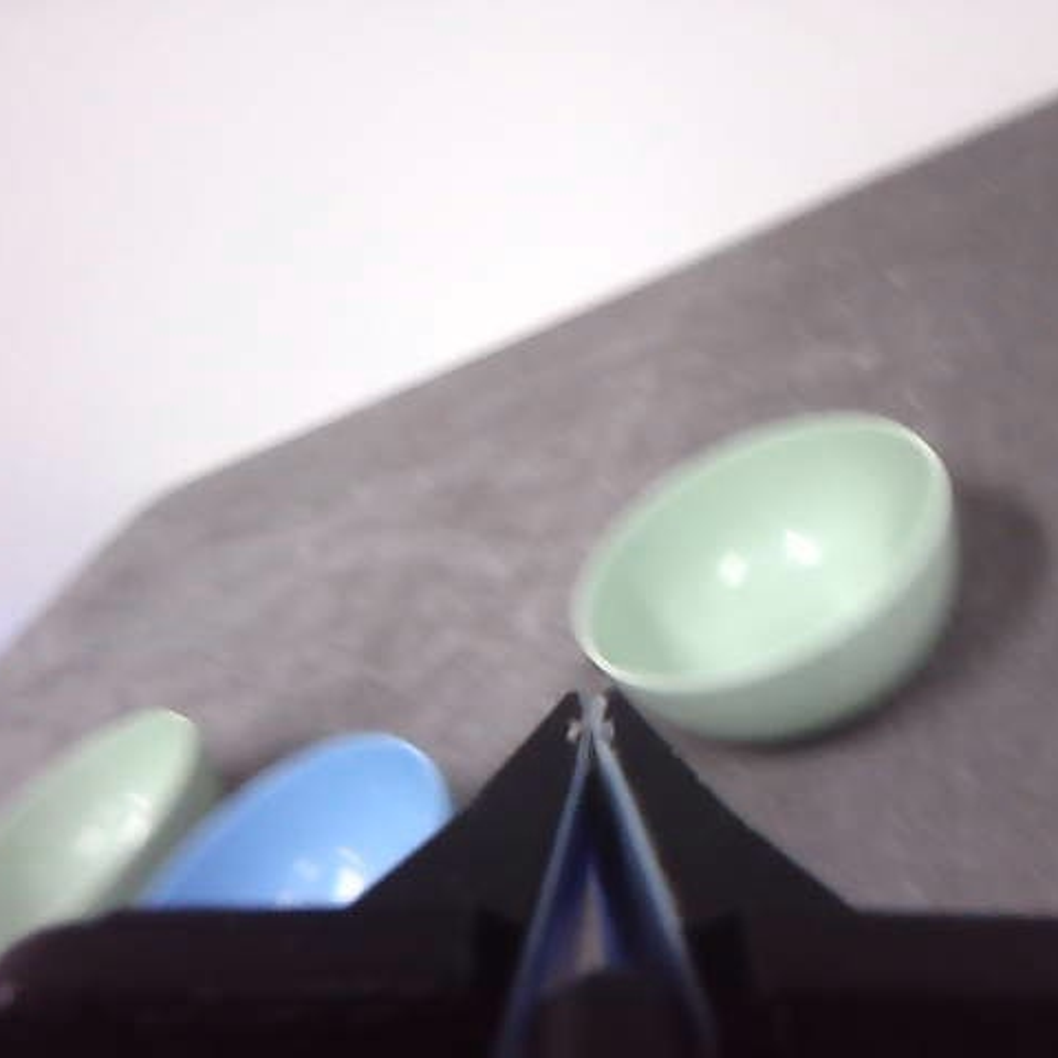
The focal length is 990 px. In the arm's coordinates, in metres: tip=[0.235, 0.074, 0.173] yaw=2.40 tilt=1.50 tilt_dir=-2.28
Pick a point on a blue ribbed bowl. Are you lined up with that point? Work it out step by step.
Blue ribbed bowl: at (303, 825)
Where the gripper would land, going straight down: below the picture
Error right in the picture ~ -0.181 m
Error up in the picture ~ 0.184 m
Picture right, in the arm's axes = (cos(yaw), sin(yaw)) = (cos(2.40), sin(2.40)) = (-0.737, 0.675)
Picture up, in the arm's axes = (-sin(yaw), cos(yaw)) = (-0.675, -0.737)
Move = error right * picture right + error up * picture up = -0.181 * (-0.737, 0.675) + 0.184 * (-0.675, -0.737) = (0.009, -0.258) m
Target = tip + move = (0.235, 0.074) + (0.009, -0.258) = (0.244, -0.184) m
Distance to move = sqrt(0.009**2 + (-0.258)**2) = 0.258 m
Lined up (within 0.02 m)? 0.258 >= 0.02, so no
